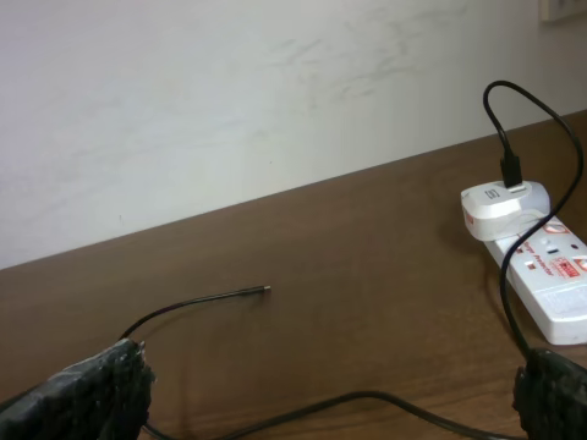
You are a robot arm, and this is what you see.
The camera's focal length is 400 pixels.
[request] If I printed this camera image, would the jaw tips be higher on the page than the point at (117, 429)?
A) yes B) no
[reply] A
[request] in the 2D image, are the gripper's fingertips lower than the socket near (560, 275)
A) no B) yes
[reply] B
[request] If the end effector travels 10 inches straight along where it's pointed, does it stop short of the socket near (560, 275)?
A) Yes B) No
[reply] B
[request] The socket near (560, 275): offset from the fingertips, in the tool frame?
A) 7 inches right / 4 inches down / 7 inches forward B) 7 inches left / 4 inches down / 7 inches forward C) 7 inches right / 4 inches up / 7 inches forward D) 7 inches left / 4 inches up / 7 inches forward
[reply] A
